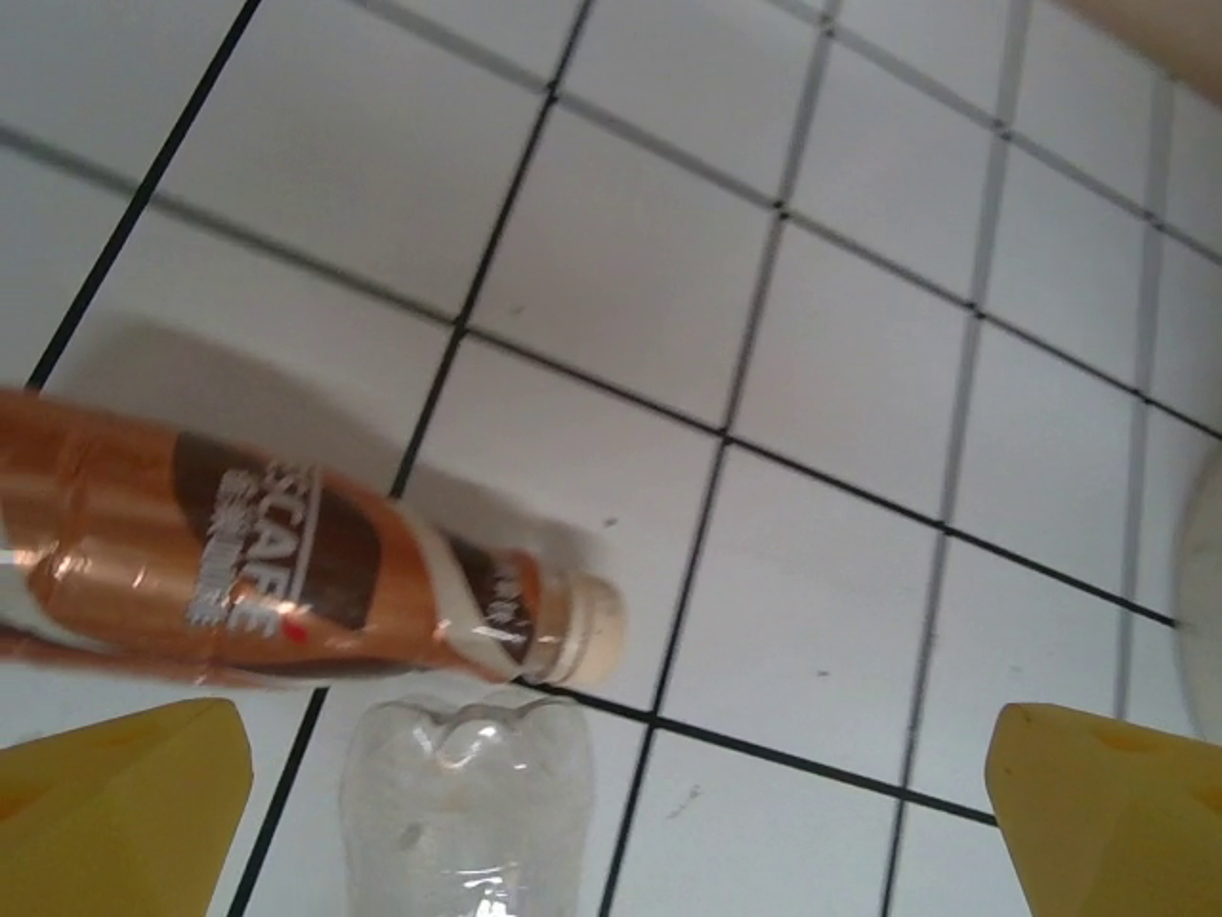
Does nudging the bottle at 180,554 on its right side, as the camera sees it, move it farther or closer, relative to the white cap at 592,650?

farther

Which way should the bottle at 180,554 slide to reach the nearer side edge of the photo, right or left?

left

